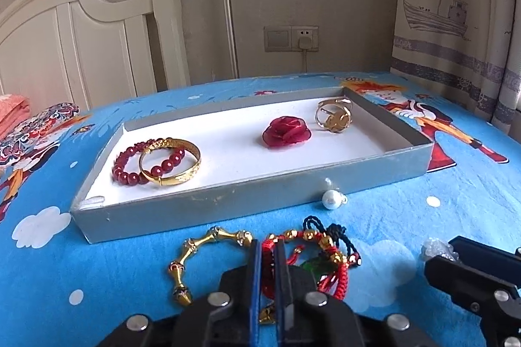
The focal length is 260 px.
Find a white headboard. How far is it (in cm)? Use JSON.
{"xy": [60, 44], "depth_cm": 67.5}
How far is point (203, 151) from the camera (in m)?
0.260
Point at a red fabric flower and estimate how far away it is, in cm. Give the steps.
Position in the image: (286, 130)
Opposite edges: (262, 136), (306, 125)
Apparent size = sqrt((306 - 262)^2 + (136 - 125)^2) = 45 px
Real size ≈ 4.4 cm
Depth = focal length * real size / apparent size = 260 * 4.4 / 45 = 25.4 cm
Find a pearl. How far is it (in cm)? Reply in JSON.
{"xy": [331, 200], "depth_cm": 17.8}
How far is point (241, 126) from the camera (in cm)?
29.5
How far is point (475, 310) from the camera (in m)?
0.080
